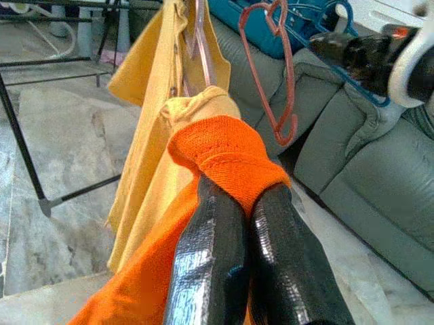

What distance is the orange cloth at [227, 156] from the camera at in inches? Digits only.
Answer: 3
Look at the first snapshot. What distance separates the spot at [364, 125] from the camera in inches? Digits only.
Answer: 39
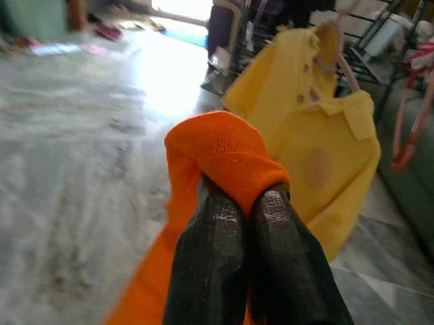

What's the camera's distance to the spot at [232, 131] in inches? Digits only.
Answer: 3
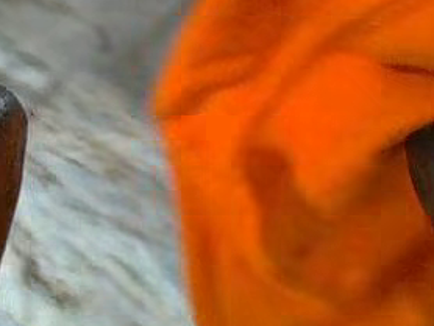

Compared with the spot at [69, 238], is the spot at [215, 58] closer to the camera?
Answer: yes
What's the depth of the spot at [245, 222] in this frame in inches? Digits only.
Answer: 5
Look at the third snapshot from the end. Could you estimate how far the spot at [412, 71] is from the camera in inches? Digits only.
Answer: 9
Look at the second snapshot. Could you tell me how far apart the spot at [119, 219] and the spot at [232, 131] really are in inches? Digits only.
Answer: 38
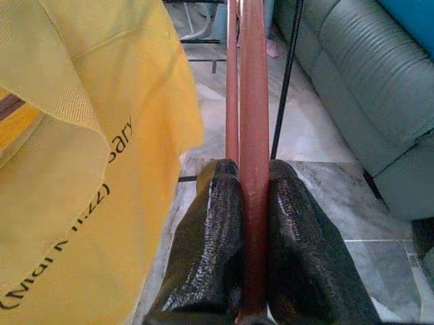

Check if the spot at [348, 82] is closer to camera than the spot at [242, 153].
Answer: no
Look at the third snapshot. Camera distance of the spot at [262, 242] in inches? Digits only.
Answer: 5
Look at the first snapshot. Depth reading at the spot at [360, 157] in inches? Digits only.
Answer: 41
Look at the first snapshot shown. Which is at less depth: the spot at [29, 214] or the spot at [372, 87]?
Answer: spot at [372, 87]
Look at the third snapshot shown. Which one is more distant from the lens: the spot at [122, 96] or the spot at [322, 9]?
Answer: spot at [122, 96]
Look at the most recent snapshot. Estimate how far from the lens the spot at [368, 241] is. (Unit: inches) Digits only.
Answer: 35
